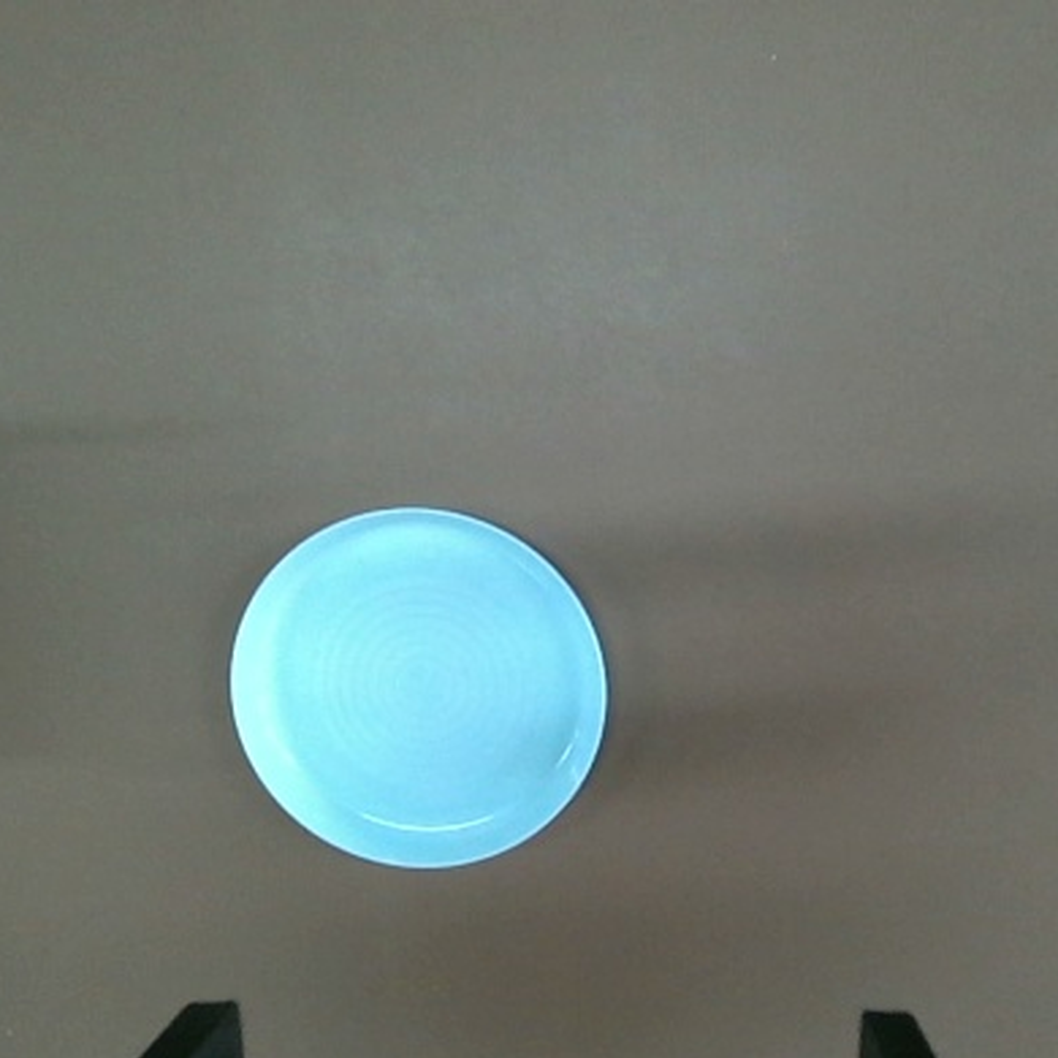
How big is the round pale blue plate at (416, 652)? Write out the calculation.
True span ≈ 18.7 cm
Opposite edges: (286, 556), (549, 819)
Apparent span = sqrt((549 - 286)^2 + (819 - 556)^2) = 372 px
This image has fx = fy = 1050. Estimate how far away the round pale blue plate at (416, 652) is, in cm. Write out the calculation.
Depth = focal length * true span / apparent span = 1050 * 18.7 / 372 = 52.8 cm
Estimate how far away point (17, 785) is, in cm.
54.6
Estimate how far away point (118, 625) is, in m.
0.529
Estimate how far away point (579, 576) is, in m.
0.529
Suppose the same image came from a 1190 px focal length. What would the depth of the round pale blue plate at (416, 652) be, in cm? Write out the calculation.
Depth = focal length * true span / apparent span = 1190 * 18.7 / 372 = 59.8 cm
